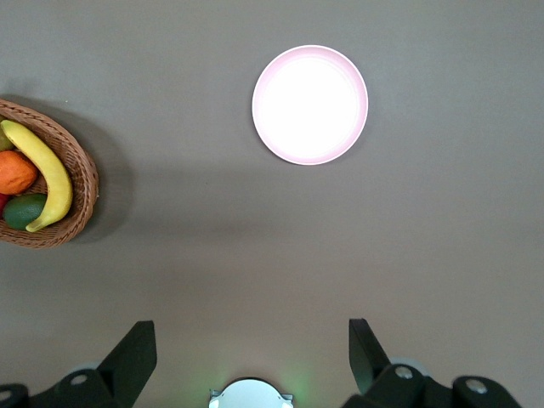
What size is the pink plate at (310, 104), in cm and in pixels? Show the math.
Actual span: about 19.8 cm
Opposite edges: (310, 45), (310, 165)
Apparent span = 165 - 45 = 120 px
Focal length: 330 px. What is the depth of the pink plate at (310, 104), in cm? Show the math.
Depth = focal length * actual span / apparent span = 330 * 19.8 / 120 = 54.5 cm
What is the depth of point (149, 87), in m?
0.578
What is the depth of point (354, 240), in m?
0.636
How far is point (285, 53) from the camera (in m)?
0.539
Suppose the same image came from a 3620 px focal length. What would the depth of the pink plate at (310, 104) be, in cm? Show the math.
Depth = focal length * actual span / apparent span = 3620 * 19.8 / 120 = 597.3 cm
